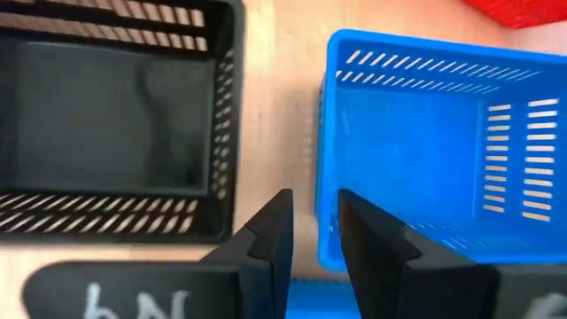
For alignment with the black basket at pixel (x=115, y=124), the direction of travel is left.
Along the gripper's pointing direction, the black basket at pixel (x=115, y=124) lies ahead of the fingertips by 0.06 meters.
